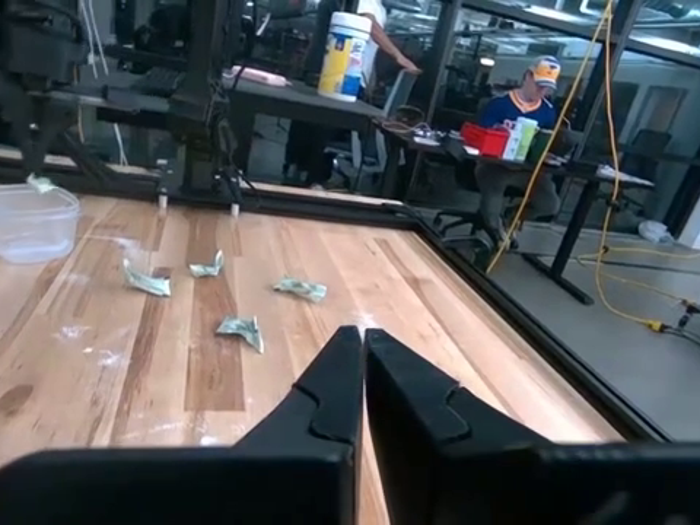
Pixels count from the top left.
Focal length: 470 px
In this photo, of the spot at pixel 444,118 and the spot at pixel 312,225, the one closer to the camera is the spot at pixel 312,225.
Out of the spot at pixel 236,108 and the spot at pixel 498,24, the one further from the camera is the spot at pixel 498,24.
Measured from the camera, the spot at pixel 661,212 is 4.29 m away.
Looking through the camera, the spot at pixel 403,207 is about 0.88 m away.
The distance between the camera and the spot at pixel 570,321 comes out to 2.62 m.
